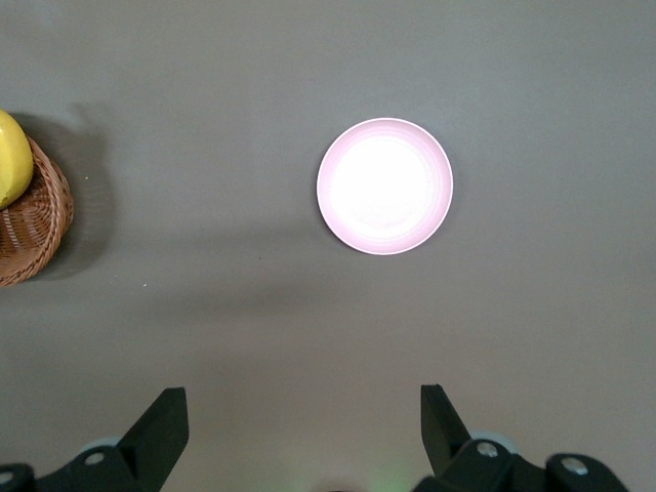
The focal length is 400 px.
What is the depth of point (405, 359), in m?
0.638
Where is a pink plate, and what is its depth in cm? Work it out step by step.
Pixel: (385, 178)
Edges: (384, 118), (384, 254)
Size in pixels = 254 - 118 = 136 px
Actual size ~ 19.7 cm
Depth = focal length * actual size / size in pixels = 400 * 19.7 / 136 = 57.9 cm
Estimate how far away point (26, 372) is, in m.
0.649
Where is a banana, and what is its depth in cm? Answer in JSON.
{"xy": [16, 164], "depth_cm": 50.0}
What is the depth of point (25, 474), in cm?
9.7
